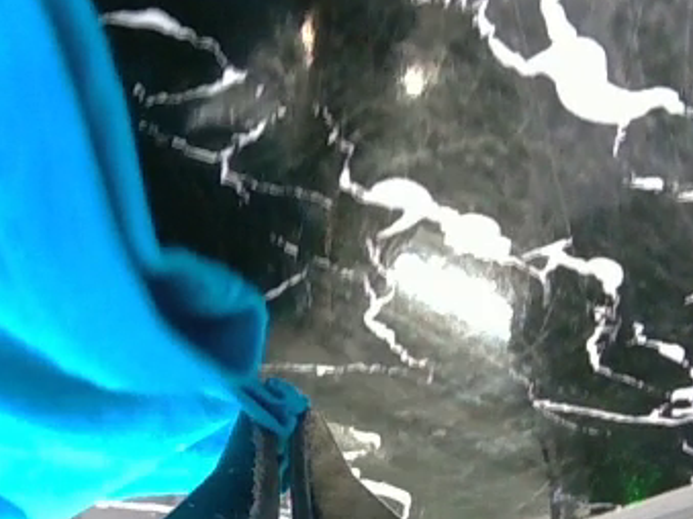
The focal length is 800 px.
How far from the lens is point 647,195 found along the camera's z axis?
0.433ft

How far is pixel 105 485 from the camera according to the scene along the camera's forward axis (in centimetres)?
16.5

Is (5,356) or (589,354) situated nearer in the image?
(5,356)

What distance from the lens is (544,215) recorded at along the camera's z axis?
5.35 inches

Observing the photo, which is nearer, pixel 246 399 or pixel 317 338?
pixel 246 399

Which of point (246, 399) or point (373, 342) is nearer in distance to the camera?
point (246, 399)

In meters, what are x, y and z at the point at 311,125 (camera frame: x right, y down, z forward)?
(-0.005, -0.020, 0.121)

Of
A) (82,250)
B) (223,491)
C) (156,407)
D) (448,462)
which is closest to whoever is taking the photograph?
(223,491)

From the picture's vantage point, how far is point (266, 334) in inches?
6.43

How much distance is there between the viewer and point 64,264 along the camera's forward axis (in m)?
0.123

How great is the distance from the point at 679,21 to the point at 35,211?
92 millimetres

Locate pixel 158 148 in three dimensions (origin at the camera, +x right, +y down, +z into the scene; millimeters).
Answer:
(-29, -17, 124)

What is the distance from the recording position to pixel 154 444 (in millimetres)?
151

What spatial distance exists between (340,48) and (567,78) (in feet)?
0.104

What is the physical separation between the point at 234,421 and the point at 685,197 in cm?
8.8

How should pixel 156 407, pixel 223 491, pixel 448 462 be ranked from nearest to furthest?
pixel 223 491, pixel 156 407, pixel 448 462

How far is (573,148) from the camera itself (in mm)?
125

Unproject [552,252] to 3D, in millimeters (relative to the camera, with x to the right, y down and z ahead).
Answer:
(36, -1, 143)

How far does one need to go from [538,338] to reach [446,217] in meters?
0.042

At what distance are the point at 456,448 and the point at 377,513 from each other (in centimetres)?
11.5

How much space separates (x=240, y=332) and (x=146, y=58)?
0.177ft

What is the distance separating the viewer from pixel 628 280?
150 mm

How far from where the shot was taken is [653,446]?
0.201 m
